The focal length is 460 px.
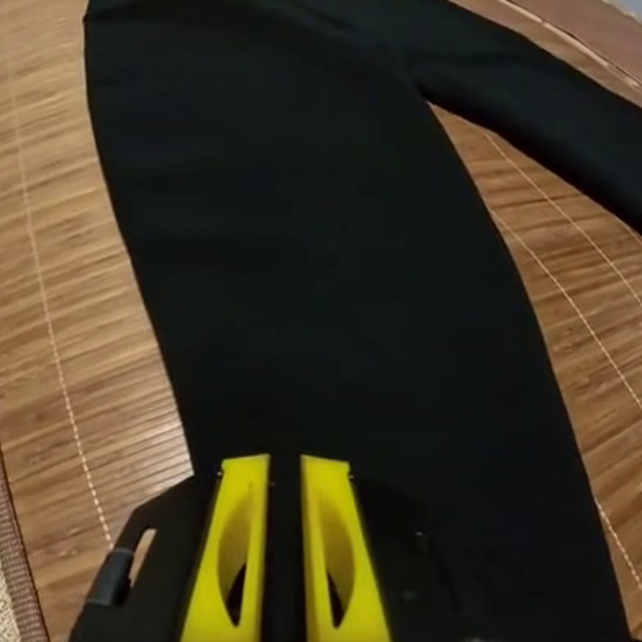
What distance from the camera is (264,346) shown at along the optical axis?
23.4 cm

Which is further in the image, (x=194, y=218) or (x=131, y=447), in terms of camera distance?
(x=194, y=218)

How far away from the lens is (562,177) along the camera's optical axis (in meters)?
0.382

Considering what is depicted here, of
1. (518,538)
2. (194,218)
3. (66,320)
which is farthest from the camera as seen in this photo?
(194,218)

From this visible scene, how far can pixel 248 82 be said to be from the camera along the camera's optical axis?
1.266 ft

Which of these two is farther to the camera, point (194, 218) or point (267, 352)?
point (194, 218)

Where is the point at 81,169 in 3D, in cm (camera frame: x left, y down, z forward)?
(17.0, -12.2, 31.5)

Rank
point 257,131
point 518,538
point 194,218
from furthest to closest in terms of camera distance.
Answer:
point 257,131
point 194,218
point 518,538

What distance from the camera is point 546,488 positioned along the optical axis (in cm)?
20.4

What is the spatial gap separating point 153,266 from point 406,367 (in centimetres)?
15.2

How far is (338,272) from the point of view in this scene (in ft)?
0.870

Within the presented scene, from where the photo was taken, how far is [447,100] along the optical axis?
1.364 ft

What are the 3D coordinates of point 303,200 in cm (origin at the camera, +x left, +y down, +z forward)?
(1.0, -7.7, 29.8)

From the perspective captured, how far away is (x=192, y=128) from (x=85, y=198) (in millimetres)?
99

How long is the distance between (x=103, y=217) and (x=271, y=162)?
0.379 ft

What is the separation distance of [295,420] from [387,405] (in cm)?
4.5

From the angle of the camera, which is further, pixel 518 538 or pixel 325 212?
pixel 325 212

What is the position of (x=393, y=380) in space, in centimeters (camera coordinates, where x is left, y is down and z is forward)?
(-3.6, 2.8, 22.8)

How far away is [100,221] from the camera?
28.0 centimetres

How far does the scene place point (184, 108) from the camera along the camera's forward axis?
1.182ft

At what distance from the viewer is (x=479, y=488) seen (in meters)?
0.200

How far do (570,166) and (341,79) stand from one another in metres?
0.209

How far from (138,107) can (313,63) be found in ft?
0.529
